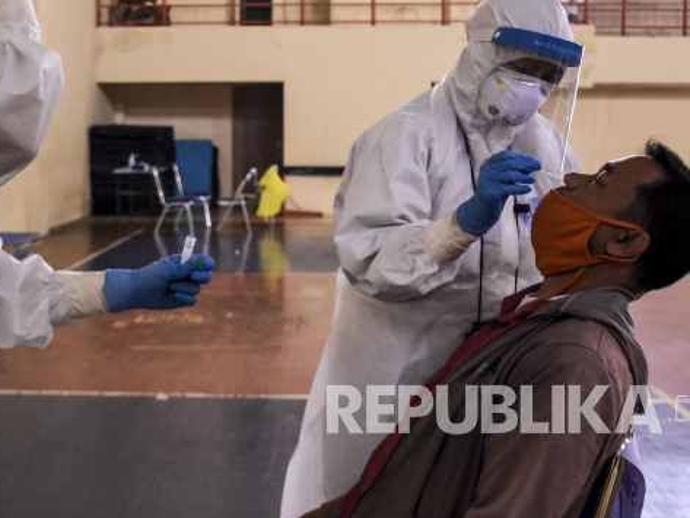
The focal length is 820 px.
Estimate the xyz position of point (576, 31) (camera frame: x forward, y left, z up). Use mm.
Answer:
(11259, -3069, 3047)

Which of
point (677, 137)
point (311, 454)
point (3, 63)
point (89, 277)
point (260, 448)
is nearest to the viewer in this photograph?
point (3, 63)

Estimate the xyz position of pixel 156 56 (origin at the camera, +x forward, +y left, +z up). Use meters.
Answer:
(11.09, 2.61, 2.83)

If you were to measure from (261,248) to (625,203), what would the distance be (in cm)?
712

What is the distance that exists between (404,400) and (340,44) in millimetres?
10093

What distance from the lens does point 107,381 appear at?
407cm

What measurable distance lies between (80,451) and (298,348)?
5.90 ft

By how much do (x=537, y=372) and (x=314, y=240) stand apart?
7.97 metres

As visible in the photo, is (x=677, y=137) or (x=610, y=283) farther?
(x=677, y=137)

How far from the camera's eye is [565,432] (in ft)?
3.72

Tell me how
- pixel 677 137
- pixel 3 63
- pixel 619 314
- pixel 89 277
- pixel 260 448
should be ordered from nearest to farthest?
pixel 3 63 → pixel 619 314 → pixel 89 277 → pixel 260 448 → pixel 677 137

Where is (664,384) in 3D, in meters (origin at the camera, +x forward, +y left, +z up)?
(4.38, -1.58, -0.62)

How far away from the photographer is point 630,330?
4.22ft

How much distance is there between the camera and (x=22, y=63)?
1.04m

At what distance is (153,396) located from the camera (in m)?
3.87

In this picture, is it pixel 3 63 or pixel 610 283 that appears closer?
pixel 3 63

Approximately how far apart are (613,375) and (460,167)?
74cm

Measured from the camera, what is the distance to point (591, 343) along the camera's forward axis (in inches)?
47.3

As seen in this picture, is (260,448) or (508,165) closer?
(508,165)

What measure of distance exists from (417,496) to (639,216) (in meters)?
0.55

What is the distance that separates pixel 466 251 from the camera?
176 centimetres

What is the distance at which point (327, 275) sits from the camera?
7.02 metres

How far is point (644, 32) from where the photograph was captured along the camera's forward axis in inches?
513
